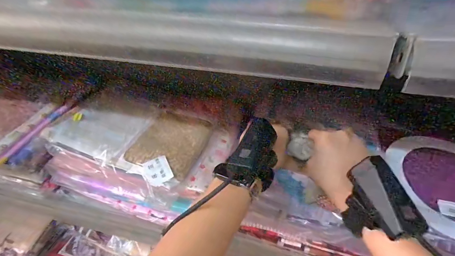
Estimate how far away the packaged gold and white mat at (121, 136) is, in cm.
46.8
